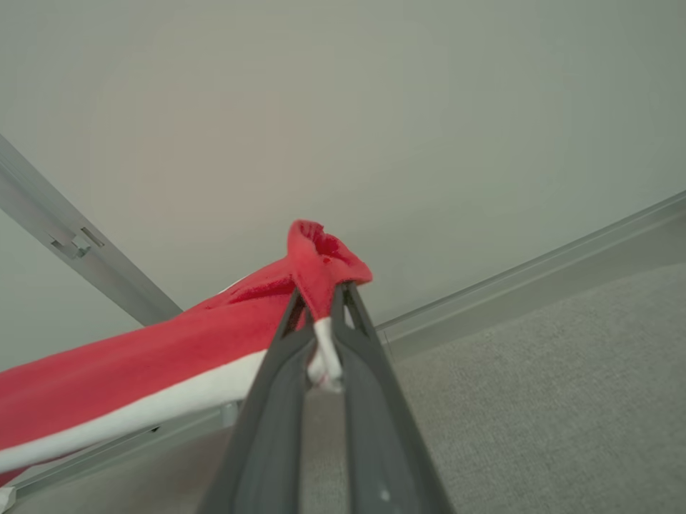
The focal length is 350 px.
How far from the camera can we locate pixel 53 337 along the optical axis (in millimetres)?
527

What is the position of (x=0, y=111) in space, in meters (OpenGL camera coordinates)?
(-0.378, 0.162, -0.344)

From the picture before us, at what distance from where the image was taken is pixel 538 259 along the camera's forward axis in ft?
2.062

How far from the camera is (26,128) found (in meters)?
0.360

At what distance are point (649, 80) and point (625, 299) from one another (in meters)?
0.403

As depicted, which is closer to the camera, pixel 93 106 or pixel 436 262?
pixel 93 106

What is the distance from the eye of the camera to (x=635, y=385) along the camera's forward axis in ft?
0.835

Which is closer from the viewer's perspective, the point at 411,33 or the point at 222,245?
the point at 411,33

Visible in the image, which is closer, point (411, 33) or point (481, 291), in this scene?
point (411, 33)

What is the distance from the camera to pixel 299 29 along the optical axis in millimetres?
373

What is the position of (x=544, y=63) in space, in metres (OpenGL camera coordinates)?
(0.255, 0.244, -0.461)

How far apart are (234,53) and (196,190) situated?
0.560 feet

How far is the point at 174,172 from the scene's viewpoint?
1.397ft

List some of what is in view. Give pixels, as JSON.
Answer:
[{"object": "garment", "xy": [139, 365]}]

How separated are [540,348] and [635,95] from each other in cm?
45.1

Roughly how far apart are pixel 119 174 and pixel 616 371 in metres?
0.528

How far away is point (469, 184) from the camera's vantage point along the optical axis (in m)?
0.539

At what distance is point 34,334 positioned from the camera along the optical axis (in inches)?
20.31
